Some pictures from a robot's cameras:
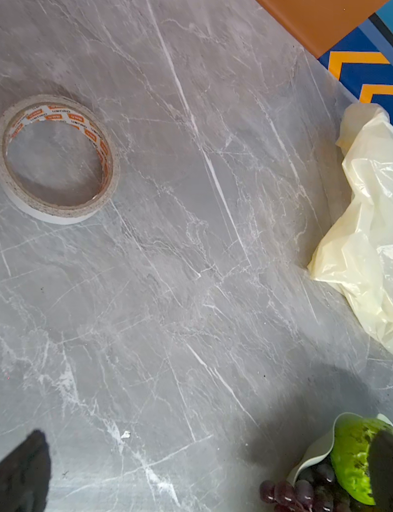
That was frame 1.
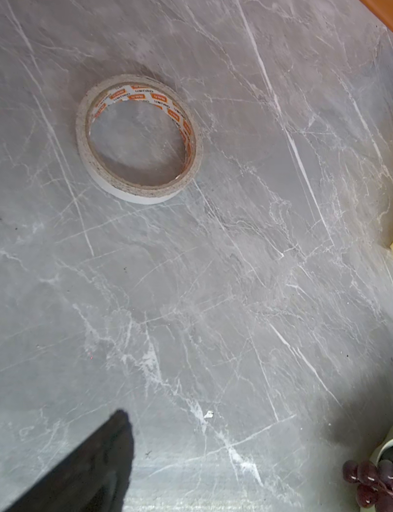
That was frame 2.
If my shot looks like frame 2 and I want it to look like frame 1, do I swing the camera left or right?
right

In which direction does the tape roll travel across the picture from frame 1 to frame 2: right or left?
right

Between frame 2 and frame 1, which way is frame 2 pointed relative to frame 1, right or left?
left

